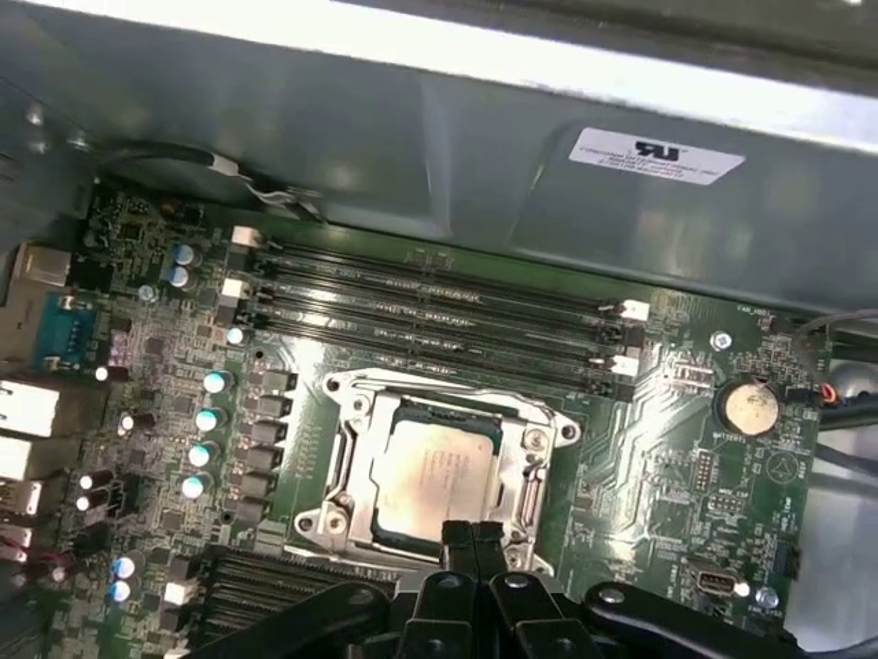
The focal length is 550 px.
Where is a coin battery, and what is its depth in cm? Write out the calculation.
Location: (748, 404)
Endpoints: (716, 408), (779, 408)
Size in pixels = 779 - 716 = 63 px
Actual size ≈ 2.3 cm
Distance = focal length * actual size / size in pixels = 550 * 2.3 / 63 = 20.1 cm
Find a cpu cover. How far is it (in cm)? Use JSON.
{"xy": [534, 466], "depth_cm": 20.7}
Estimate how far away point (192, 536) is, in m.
0.22
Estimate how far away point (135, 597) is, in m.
0.21
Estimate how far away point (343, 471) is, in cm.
21.0
